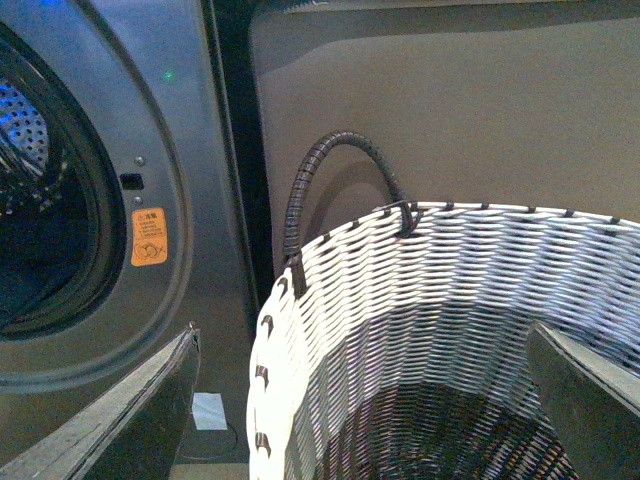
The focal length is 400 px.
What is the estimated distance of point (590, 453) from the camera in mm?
76

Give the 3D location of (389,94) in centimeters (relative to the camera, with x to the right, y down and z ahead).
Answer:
(5.8, -12.7, 33.4)

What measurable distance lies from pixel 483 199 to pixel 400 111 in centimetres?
12.0

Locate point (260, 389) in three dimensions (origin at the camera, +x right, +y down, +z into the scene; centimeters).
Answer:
(-2.9, 7.0, 19.3)

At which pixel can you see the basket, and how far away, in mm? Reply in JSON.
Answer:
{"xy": [451, 215], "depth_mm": 379}

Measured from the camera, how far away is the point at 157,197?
14.32 inches

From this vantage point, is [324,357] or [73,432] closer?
[73,432]

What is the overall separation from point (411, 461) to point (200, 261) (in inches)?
15.55

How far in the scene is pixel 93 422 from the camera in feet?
0.216

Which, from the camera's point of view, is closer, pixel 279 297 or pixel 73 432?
pixel 73 432

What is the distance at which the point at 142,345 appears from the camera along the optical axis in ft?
1.499

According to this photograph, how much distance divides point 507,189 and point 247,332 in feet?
0.998

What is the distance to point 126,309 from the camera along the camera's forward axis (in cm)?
43.4

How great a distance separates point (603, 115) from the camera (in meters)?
0.338

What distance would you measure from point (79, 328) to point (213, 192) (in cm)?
24.9

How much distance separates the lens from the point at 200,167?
1.137 feet

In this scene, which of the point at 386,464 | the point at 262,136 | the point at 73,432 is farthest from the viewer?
the point at 386,464

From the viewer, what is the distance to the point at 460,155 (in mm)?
360
